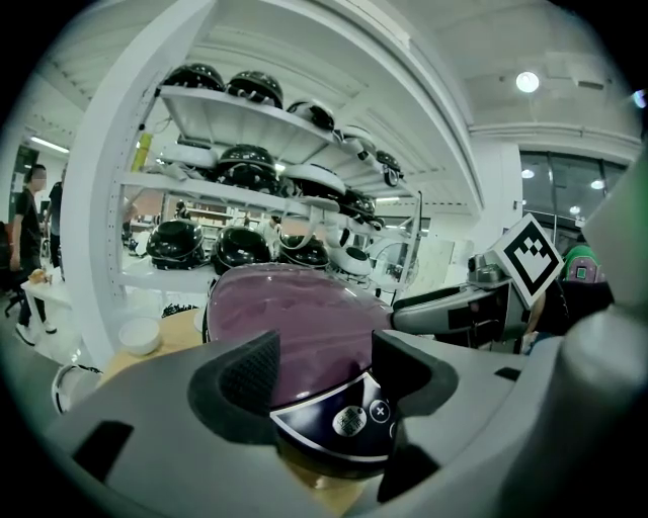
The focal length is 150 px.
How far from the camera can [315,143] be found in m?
0.78

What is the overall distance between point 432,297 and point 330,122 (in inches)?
34.22

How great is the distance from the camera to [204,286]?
1.874ft

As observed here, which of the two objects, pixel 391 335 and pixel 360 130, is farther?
pixel 360 130

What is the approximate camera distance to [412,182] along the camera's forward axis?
9.050ft

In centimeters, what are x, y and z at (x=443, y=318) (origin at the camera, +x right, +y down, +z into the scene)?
(10.4, 5.5, 11.1)

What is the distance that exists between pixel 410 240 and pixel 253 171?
1.29 meters

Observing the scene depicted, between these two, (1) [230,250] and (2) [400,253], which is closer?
(1) [230,250]

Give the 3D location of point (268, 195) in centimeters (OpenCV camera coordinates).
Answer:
(-25.2, -26.8, 62.2)

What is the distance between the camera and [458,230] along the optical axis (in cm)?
322.1

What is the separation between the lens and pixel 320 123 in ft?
2.04

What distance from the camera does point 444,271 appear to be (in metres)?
3.25

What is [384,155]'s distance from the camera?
3.300ft

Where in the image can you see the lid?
(294,309)

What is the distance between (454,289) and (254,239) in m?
0.85

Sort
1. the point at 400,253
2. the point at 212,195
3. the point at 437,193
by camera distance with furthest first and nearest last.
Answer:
the point at 400,253 → the point at 437,193 → the point at 212,195

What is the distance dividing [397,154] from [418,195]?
4.909 ft

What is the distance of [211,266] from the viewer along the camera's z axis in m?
0.75
